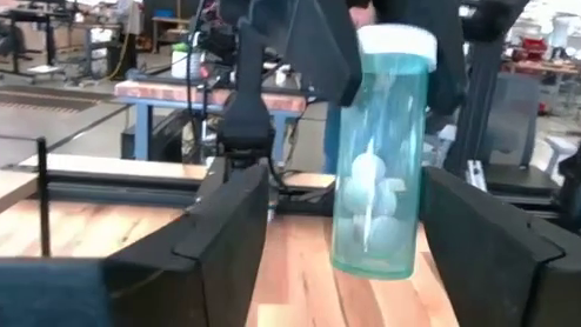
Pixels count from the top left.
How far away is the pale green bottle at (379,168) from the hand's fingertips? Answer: Approximately 1.4 cm.
